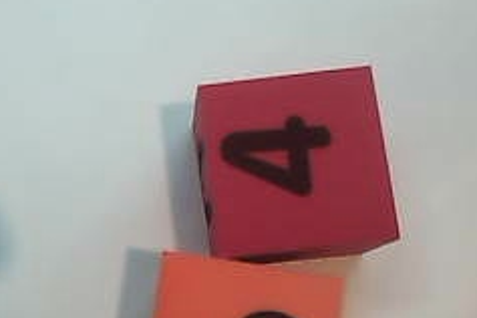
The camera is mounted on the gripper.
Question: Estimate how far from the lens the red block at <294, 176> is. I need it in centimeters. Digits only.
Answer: 25.5

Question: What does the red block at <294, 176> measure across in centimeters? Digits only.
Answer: 5.2

